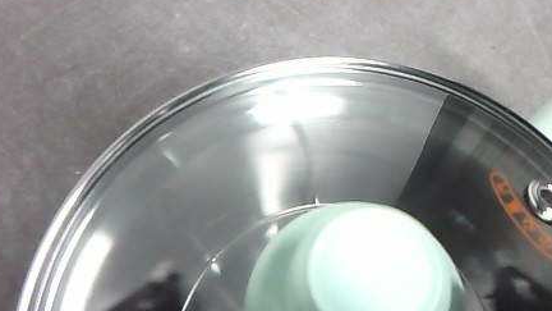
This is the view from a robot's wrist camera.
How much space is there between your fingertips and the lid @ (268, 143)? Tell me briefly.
Straight-line range from the fingertips to the lid @ (268, 143): 6.5 centimeters.
